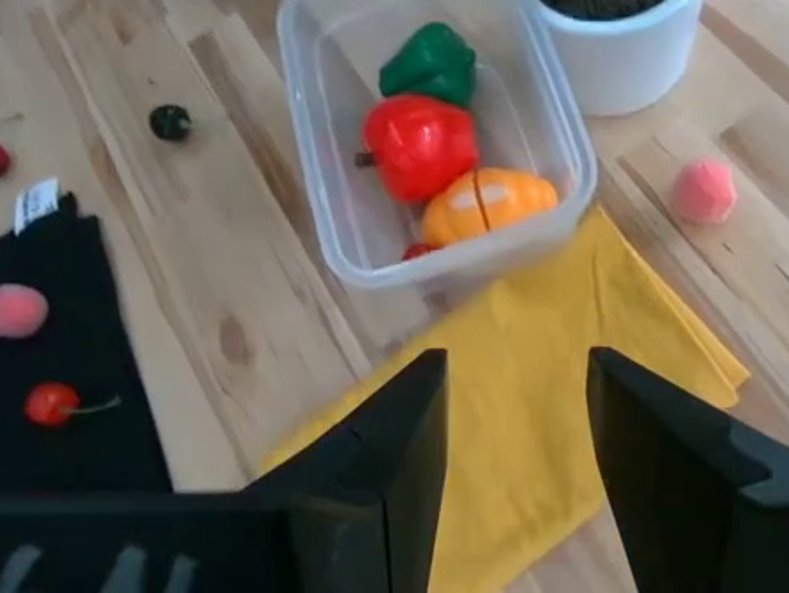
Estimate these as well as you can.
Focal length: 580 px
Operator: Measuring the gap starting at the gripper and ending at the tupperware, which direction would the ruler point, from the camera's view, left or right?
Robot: left
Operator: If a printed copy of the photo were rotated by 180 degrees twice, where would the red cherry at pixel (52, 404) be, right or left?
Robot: left
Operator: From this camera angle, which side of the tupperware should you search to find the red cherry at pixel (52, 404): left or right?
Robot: left
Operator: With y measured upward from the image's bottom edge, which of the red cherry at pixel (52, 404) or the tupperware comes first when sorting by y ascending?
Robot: the red cherry
